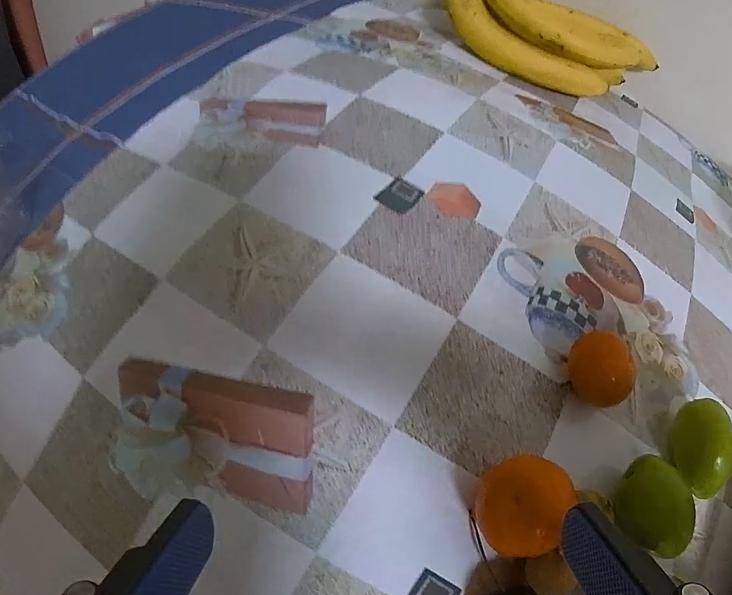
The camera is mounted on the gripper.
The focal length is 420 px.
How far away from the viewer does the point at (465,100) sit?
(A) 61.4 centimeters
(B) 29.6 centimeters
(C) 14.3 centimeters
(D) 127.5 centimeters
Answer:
B
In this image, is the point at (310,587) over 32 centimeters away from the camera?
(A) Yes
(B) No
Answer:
B
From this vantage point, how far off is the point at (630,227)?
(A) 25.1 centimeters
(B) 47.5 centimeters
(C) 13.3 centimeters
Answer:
A
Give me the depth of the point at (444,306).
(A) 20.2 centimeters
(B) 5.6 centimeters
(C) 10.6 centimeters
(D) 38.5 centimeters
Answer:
A
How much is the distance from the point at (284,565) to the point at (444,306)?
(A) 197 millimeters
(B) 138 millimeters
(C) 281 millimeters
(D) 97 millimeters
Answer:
B
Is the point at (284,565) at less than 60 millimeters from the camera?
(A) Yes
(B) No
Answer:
B
